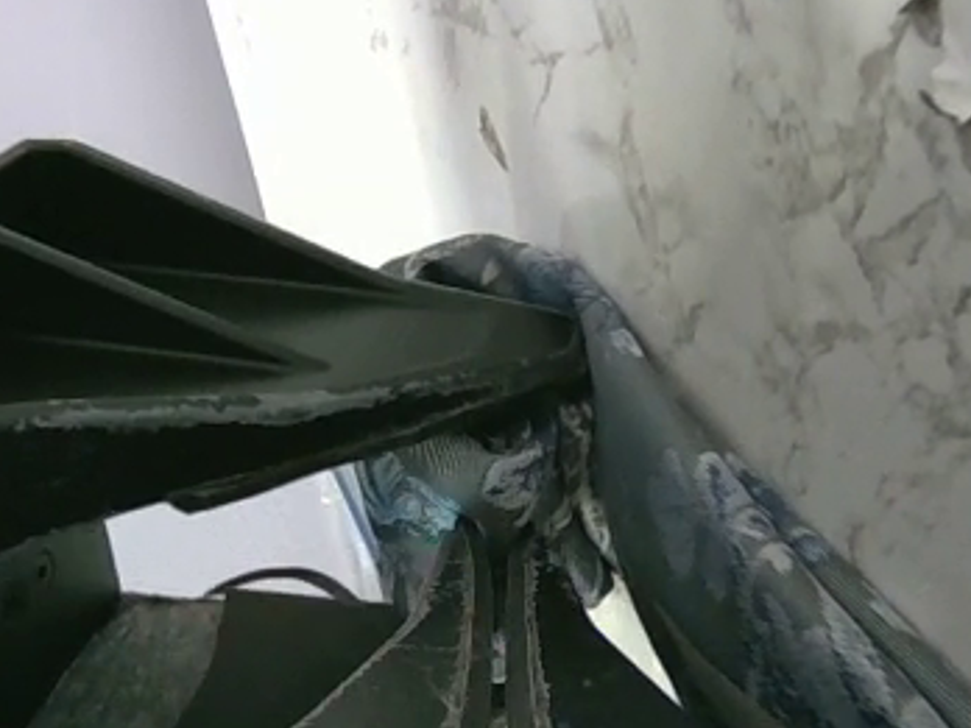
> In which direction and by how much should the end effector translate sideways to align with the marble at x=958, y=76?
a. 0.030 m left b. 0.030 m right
b. 0.030 m right
